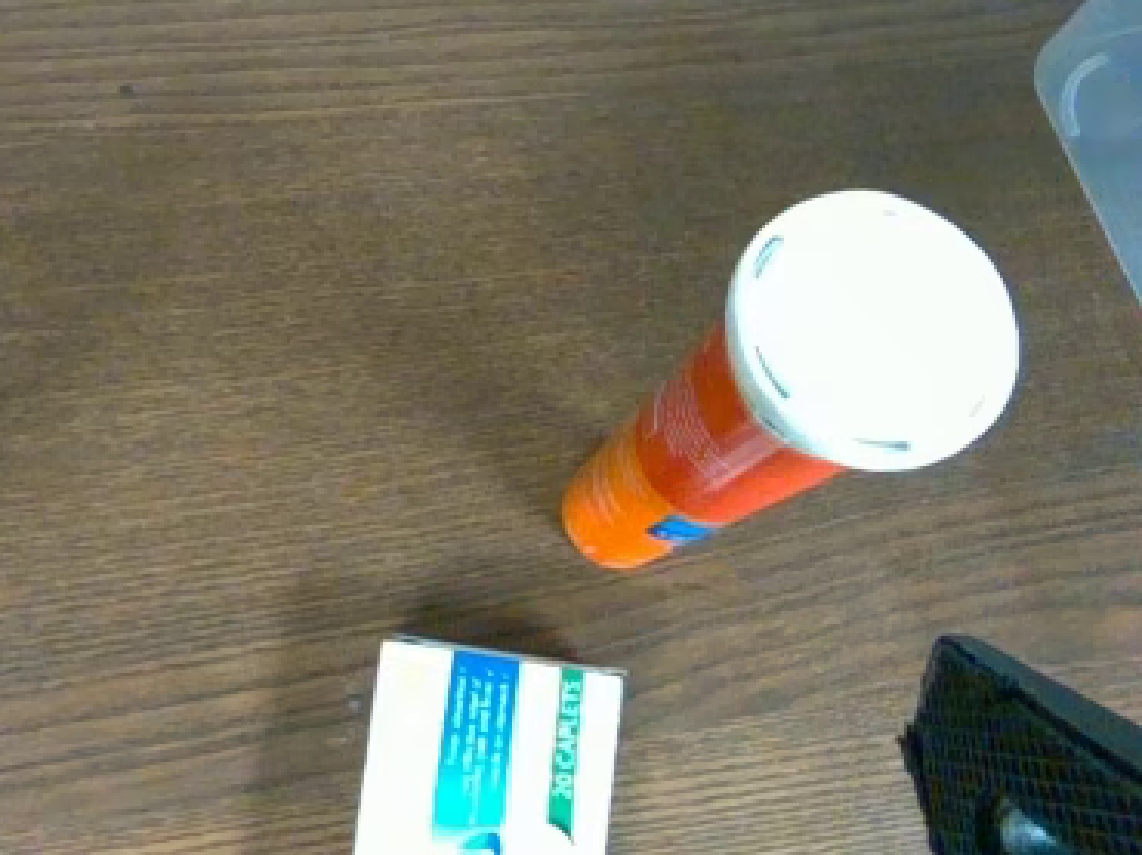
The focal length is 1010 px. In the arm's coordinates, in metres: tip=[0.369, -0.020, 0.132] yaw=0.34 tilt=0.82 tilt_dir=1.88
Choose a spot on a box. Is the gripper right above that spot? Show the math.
Box: pixel (489, 770)
Going straight down, the gripper lands at: (416, 712)
Error right in the picture ≈ 0.014 m
Error up in the picture ≈ -0.010 m
Picture right, in the arm's axes = (cos(yaw), sin(yaw)) = (cos(0.34), sin(0.34)) = (0.943, 0.333)
Picture up, in the arm's axes = (-sin(yaw), cos(yaw)) = (-0.333, 0.943)
Move = error right * picture right + error up * picture up = 0.014 * (0.943, 0.333) + (-0.010) * (-0.333, 0.943) = (0.017, -0.005) m
Goal = tip + move = (0.369, -0.020) + (0.017, -0.005) = (0.386, -0.025) m
Length of the move = sqrt(0.017^2 + (-0.005)^2) = 0.018 m
Lined up (within 0.02 m)? 0.018 < 0.02, so yes
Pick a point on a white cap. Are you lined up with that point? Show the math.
White cap: pixel (875, 341)
Going straight down, the gripper lands at: (416, 712)
Error right in the picture ≈ 0.051 m
Error up in the picture ≈ 0.040 m
Picture right, in the arm's axes = (cos(yaw), sin(yaw)) = (cos(0.34), sin(0.34)) = (0.943, 0.333)
Picture up, in the arm's axes = (-sin(yaw), cos(yaw)) = (-0.333, 0.943)
Move = error right * picture right + error up * picture up = 0.051 * (0.943, 0.333) + 0.040 * (-0.333, 0.943) = (0.035, 0.055) m
Goal = tip + move = (0.369, -0.020) + (0.035, 0.055) = (0.404, 0.035) m
Length of the move = sqrt(0.035^2 + 0.055^2) = 0.065 m
Lined up (within 0.02 m)? 0.065 >= 0.02, so no
